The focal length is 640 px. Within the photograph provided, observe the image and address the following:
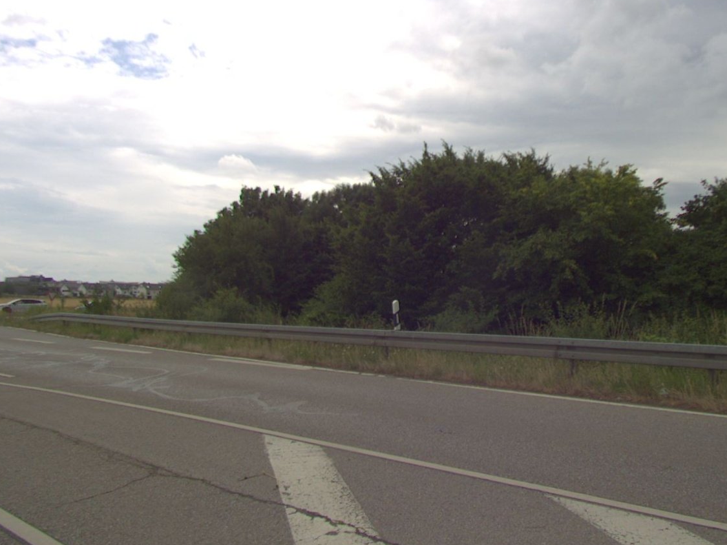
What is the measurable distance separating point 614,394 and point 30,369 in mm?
11570

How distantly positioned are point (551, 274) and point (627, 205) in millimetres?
3460

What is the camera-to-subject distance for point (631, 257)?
18.6 meters

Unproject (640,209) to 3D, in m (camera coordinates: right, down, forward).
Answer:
(8.45, -1.86, 19.41)

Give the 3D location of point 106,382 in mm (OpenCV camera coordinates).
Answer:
(-4330, 1810, 10977)

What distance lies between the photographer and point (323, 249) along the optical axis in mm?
33898

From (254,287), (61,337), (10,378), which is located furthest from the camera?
(254,287)

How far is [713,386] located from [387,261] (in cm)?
1242

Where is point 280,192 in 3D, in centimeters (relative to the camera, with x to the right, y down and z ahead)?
(-602, -564, 4697)

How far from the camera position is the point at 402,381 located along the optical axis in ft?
35.2

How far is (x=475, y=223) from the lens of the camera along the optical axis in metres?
21.3

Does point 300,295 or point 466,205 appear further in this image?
point 300,295

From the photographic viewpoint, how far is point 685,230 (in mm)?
20423

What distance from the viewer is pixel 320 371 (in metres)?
12.3

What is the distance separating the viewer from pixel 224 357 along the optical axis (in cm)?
1529

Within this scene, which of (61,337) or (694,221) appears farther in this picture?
(61,337)

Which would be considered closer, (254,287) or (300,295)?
(254,287)

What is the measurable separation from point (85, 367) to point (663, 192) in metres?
16.1

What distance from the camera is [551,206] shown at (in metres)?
19.1

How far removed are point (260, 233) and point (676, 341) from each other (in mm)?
27155

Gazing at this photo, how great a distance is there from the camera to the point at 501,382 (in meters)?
9.93

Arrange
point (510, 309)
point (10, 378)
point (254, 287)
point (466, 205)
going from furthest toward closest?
point (254, 287) → point (466, 205) → point (510, 309) → point (10, 378)

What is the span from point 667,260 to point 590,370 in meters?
10.2
